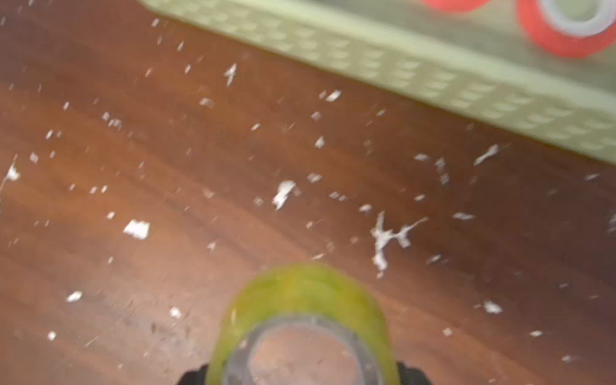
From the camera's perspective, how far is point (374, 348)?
83 millimetres

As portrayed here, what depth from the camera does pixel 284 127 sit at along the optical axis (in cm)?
23.2

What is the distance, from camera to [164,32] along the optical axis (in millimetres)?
237

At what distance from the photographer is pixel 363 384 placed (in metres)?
0.086

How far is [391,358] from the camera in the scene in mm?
84

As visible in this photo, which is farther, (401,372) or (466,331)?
(466,331)

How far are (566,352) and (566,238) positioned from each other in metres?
0.052

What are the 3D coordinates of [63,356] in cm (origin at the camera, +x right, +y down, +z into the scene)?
(-13.5, 8.4, 22.8)

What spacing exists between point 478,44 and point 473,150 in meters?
0.055

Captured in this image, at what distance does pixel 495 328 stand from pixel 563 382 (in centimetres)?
3.8

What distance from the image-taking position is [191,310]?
22.7cm

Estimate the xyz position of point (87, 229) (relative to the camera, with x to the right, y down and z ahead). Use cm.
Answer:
(-12.6, 1.9, 23.2)

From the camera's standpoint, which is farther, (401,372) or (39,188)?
(39,188)

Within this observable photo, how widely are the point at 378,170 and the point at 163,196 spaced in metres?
0.121

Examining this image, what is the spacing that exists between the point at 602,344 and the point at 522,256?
2.05 inches

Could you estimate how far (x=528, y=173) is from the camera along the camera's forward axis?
0.227 metres

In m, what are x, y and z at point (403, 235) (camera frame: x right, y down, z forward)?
(0.050, 0.020, 0.226)

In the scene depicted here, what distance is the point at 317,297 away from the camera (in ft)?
0.280

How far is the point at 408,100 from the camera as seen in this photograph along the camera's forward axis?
23.0 cm

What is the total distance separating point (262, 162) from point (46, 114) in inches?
5.28
